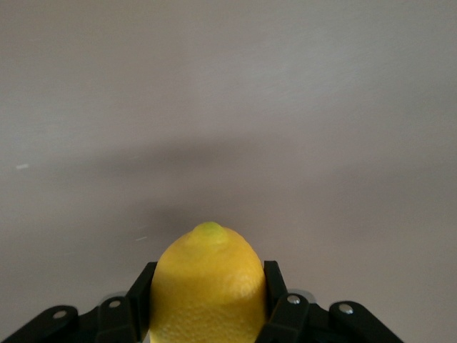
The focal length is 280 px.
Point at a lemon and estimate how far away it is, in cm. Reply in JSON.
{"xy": [208, 289], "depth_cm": 11.2}
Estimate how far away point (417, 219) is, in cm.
31.5
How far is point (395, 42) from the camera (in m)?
0.275
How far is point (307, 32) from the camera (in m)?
0.276
